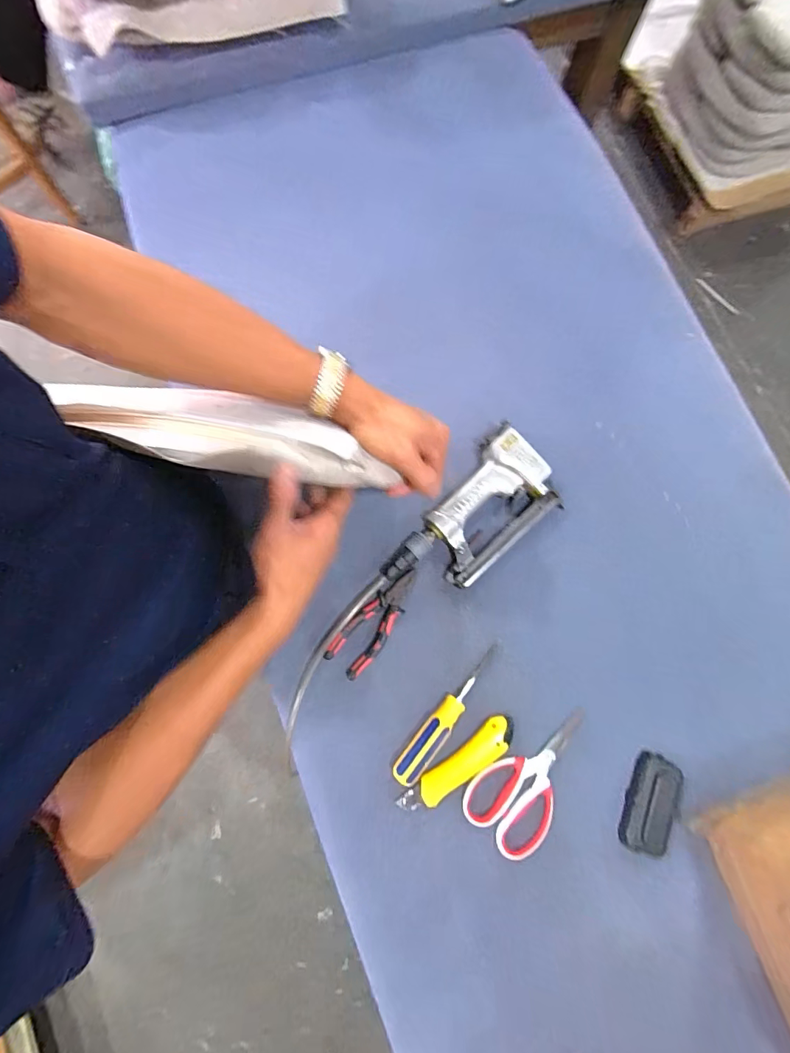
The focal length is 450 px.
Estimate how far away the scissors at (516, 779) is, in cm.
52.9
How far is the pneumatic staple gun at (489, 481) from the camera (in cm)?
57.8
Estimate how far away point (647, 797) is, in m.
0.521
